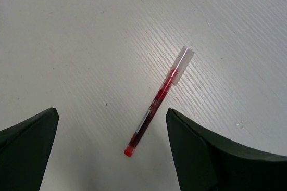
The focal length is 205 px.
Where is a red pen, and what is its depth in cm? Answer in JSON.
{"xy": [158, 101], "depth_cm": 23.4}
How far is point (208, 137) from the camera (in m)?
0.093
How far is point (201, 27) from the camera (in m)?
0.238
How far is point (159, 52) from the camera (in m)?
0.244
